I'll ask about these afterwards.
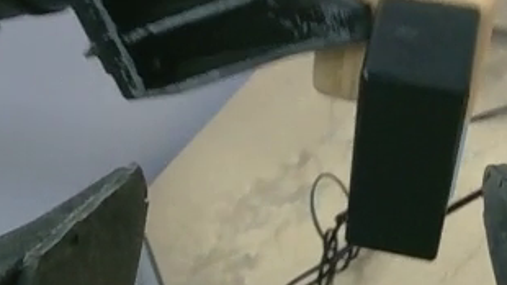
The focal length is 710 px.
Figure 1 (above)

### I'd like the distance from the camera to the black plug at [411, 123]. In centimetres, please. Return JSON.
{"answer_cm": 19.5}

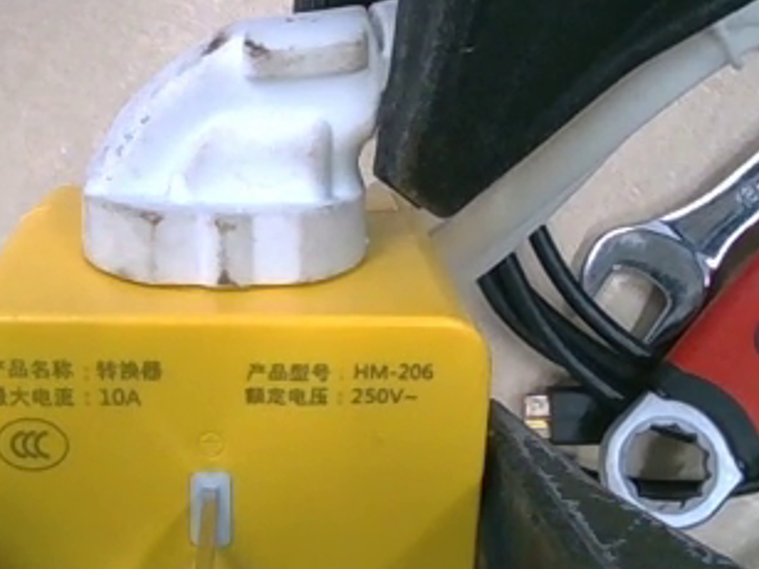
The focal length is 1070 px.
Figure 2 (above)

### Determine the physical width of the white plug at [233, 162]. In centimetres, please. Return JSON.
{"answer_cm": 3.0}

